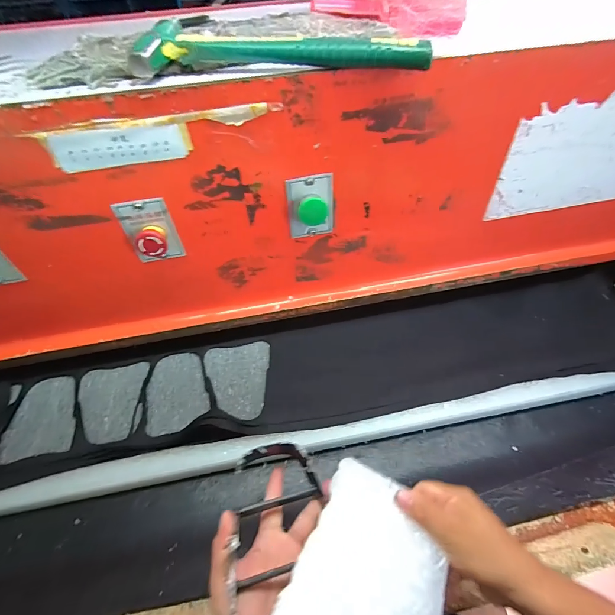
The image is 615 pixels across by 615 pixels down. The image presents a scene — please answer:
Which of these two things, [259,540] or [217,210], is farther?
[217,210]

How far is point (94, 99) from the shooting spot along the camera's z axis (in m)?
0.322

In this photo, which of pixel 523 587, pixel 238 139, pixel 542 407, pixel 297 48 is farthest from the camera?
pixel 542 407

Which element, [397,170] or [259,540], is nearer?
[259,540]

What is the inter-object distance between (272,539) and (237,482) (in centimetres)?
16.1

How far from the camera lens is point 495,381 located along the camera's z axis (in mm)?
536

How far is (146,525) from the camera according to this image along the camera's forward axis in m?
0.455

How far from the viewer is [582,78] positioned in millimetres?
388

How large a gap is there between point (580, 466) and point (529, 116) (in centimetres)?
47.4

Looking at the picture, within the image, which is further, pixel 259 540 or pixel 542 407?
pixel 542 407

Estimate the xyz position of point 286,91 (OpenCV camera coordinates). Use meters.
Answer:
(-0.022, -0.224, 0.344)

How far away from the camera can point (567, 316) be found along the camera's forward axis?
0.582 metres

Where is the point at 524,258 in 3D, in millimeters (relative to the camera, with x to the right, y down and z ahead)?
(387, -87, 590)

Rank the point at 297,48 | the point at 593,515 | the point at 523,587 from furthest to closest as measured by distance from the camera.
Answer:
the point at 593,515, the point at 297,48, the point at 523,587

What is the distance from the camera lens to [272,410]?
515 millimetres

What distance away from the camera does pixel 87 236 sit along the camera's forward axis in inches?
24.72

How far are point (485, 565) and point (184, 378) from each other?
468 millimetres

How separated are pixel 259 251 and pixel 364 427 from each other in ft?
1.012

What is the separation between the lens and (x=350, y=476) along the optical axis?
34.3 cm

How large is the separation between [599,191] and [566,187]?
6.0cm

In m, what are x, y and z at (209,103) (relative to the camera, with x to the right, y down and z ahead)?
(-0.099, -0.206, 0.334)

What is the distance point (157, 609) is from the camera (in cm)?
38.6

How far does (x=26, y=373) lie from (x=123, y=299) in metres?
0.216
